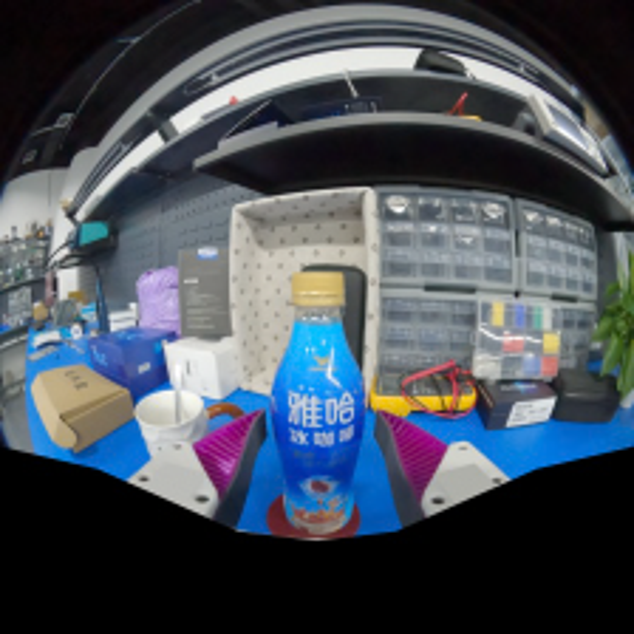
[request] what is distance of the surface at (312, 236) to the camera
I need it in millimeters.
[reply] 440 millimeters
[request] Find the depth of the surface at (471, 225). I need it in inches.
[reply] 14.0 inches
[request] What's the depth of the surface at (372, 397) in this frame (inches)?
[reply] 14.2 inches
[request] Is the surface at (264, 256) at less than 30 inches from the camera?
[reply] Yes
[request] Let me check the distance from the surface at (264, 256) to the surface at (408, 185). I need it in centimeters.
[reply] 38.4 centimeters
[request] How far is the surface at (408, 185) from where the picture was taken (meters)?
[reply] 0.512 meters
